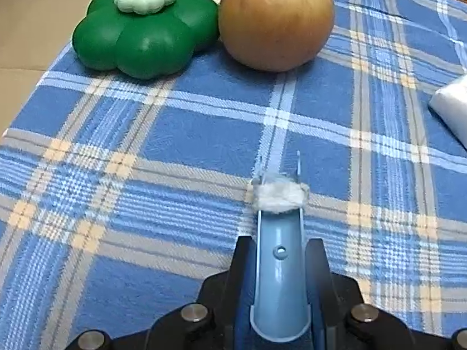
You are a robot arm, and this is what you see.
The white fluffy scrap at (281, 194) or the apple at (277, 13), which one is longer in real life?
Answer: the apple
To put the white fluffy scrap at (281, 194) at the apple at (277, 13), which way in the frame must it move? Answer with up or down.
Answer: up
